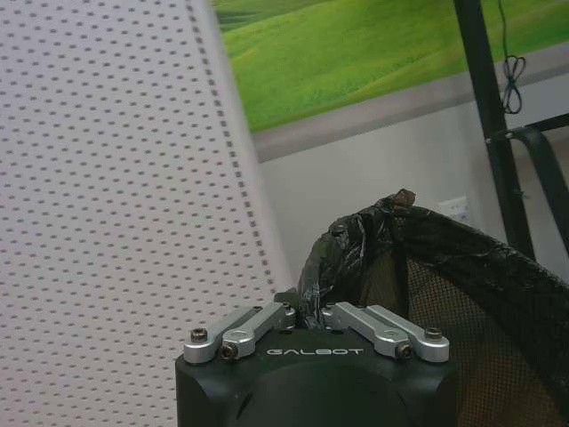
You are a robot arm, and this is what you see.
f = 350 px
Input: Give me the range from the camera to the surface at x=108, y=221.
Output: 461mm
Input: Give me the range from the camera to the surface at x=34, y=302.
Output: 466mm
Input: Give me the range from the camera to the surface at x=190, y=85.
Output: 450mm
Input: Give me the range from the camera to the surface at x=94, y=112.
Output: 448mm
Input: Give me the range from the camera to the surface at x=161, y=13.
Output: 441mm
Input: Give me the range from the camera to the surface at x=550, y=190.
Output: 739mm
